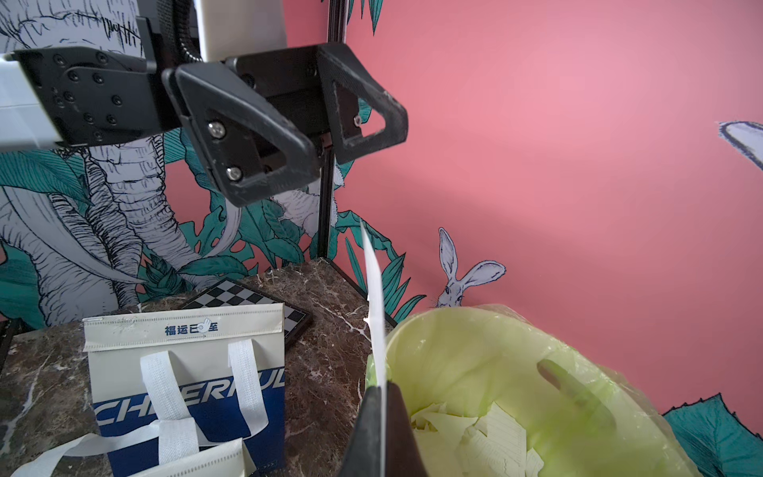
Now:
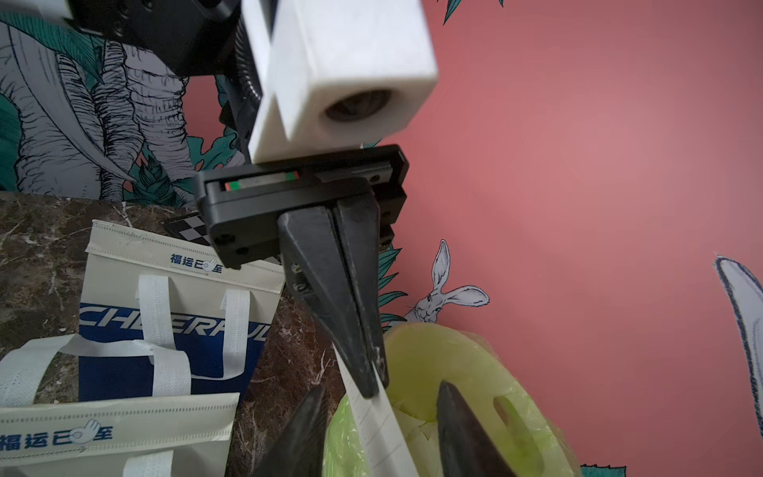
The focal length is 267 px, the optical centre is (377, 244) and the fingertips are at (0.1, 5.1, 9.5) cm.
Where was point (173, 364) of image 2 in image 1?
[178, 432]
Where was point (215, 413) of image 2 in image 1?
[221, 468]
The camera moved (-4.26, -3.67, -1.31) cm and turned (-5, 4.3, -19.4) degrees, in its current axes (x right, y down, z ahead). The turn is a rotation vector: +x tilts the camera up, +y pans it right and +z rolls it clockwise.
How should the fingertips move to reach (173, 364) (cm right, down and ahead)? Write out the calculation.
Same point in image 1: (178, 432)
Lens distortion: small
Without the rotation = (178, 432) rotated by (5, -4.3, 19.4) degrees = (106, 331)
Parallax in x = 106 - 173 = -67 px
Pixels from centre = 106 - 377 = -271 px
Depth = (focal length * move right - pixels from centre * move ahead) / parallax = (267 * (-4.26) - (-271) * (-1.31)) / (-67) = (-1137.42 - 355.01) / (-67) = -1492.43 / (-67) = 22.3 cm
Right of the camera: about -17.1 cm
Down from the camera: about 9.4 cm
From the fingertips = (right, down, depth) - fingertips = (-17.1, 9.4, 22.3) - (0.1, 5.1, 9.5) = (-17.2, 4.3, 12.8) cm
Between the fingers? no
